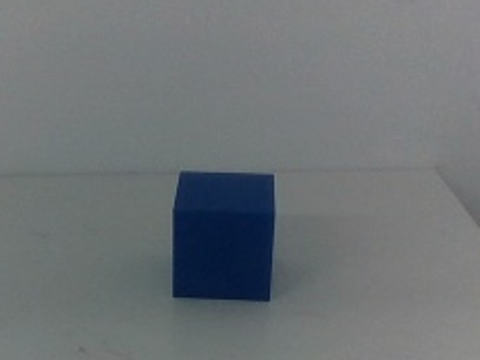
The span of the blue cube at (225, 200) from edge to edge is 0.049 metres.
